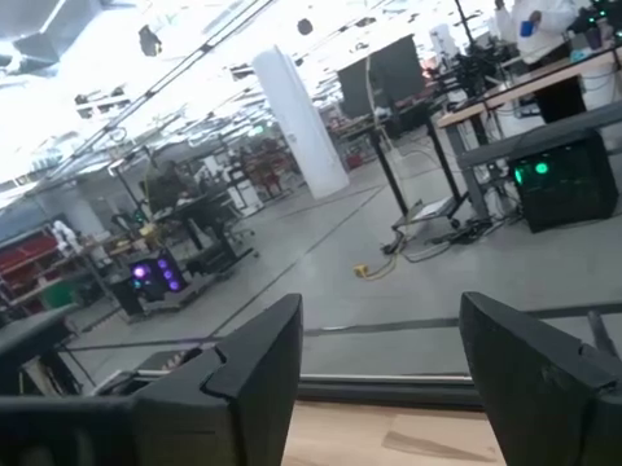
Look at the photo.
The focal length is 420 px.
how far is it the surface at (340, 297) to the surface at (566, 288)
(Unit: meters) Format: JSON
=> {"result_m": 1.62}
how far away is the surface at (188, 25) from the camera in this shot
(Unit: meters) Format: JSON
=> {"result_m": 5.04}
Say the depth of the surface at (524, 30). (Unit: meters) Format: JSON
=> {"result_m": 2.61}
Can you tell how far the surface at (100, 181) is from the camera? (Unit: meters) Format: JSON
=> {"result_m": 5.06}
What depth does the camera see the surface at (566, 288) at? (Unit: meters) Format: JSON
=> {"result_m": 1.80}
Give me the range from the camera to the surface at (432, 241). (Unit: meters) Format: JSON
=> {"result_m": 3.25}
